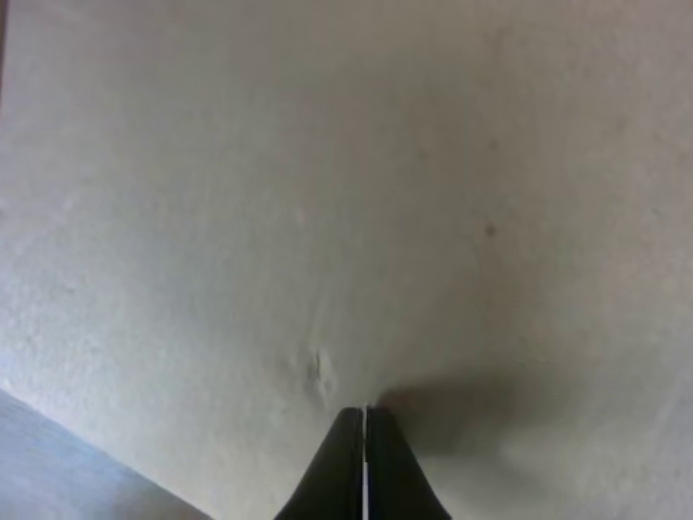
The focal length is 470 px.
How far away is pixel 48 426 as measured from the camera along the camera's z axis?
0.970 ft

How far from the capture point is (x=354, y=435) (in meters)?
0.079

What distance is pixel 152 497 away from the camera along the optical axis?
0.272m

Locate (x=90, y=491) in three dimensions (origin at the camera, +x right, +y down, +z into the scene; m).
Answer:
(-0.155, 0.141, 0.290)

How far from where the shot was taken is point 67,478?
0.973ft

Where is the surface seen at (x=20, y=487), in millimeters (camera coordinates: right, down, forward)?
(-213, 149, 315)

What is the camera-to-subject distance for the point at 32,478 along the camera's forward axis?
0.309 m

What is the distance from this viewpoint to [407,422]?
0.282ft

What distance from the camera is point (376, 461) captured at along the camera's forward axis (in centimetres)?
7.0

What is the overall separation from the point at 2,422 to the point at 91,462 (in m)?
0.077

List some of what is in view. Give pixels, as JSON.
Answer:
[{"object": "flat lid", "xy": [413, 188]}]

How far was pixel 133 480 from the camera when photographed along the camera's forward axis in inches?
10.83
